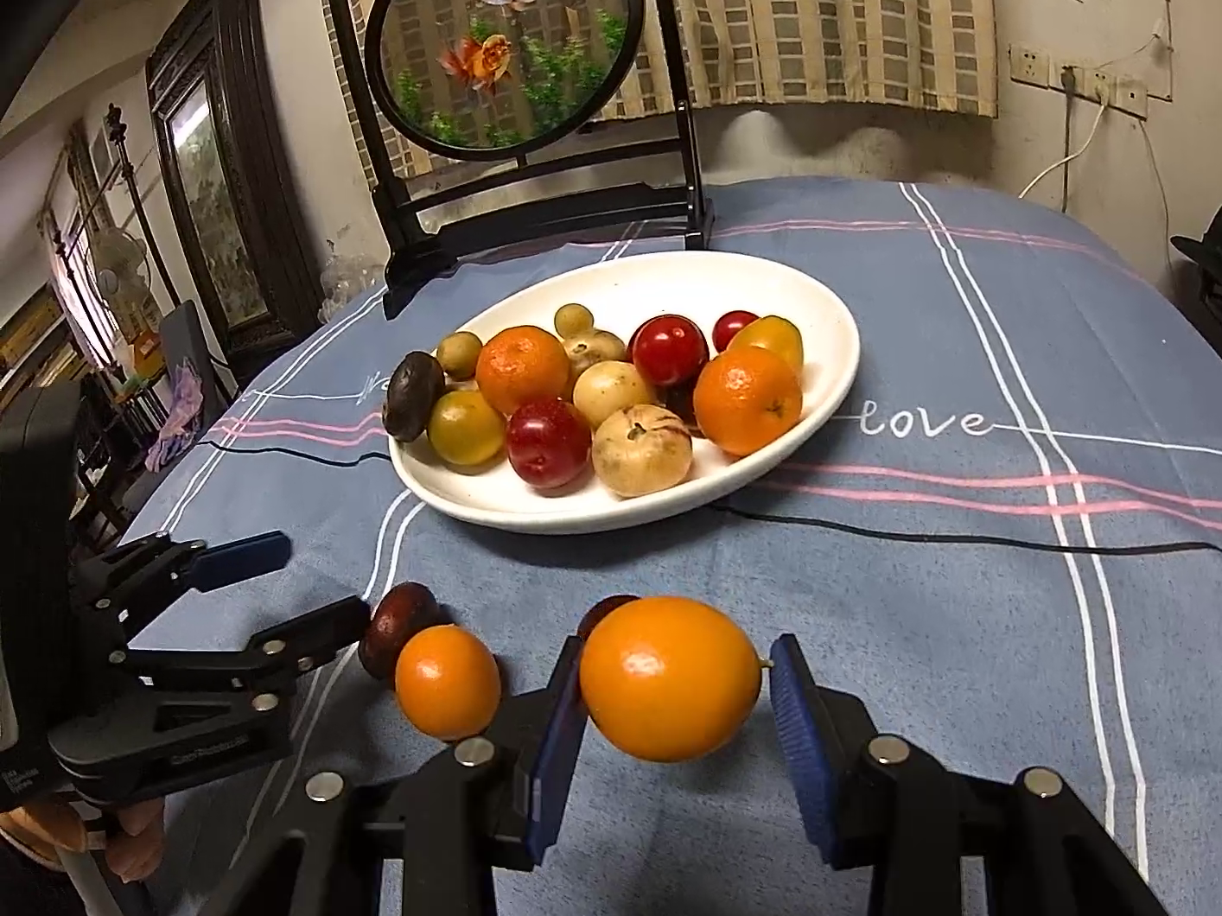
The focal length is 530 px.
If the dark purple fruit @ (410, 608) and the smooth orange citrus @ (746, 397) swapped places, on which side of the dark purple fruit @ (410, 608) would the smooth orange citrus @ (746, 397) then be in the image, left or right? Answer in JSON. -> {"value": "left"}
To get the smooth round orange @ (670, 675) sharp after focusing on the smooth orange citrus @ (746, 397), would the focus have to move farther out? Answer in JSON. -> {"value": "no"}
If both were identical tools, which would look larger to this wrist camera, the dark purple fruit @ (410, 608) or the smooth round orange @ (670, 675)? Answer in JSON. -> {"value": "the smooth round orange"}
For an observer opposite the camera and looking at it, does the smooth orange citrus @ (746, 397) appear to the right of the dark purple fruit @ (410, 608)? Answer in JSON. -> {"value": "no"}
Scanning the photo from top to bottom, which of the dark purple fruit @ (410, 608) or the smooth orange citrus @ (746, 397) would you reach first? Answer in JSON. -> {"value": "the smooth orange citrus"}
